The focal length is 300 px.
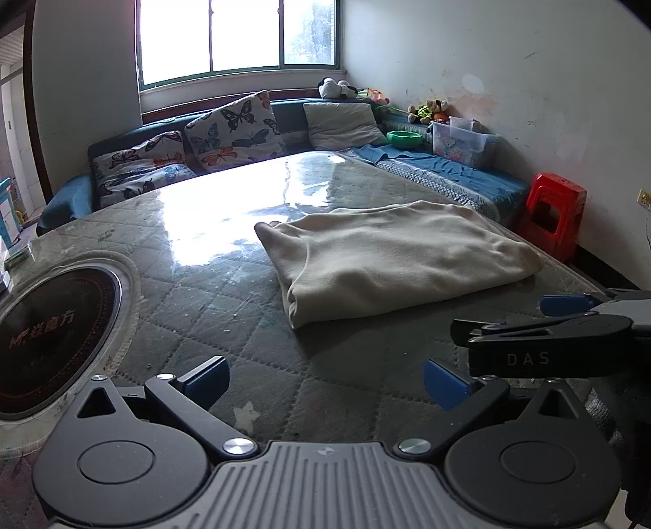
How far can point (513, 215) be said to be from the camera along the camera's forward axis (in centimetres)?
140.4

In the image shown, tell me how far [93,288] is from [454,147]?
205.4cm

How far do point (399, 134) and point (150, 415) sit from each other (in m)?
2.35

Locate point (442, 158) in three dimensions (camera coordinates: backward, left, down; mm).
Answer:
(-1796, -776, -857)

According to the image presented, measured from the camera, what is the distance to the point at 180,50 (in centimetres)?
178.2

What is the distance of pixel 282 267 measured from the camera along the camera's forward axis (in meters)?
0.25

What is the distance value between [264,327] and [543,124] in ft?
6.74

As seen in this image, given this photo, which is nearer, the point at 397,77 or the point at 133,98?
the point at 133,98

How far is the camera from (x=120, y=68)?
1189 mm

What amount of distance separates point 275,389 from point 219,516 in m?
0.15

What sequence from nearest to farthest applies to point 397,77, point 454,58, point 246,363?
point 246,363 → point 454,58 → point 397,77

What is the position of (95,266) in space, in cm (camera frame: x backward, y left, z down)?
(-30.9, 30.2, -2.6)

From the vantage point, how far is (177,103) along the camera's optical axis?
196.2cm

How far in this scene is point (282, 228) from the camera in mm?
305

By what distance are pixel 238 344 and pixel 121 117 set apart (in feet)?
6.81

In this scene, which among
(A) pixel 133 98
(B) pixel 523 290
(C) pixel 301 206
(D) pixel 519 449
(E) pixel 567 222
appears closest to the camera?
(D) pixel 519 449

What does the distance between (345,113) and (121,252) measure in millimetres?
2139

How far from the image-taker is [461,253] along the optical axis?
277 mm

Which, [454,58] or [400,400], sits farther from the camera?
[454,58]

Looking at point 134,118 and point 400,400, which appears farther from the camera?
point 134,118

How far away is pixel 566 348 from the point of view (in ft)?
0.35

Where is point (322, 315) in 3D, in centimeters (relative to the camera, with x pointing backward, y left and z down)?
(-22.1, 0.3, 2.1)

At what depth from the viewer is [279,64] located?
7.633ft
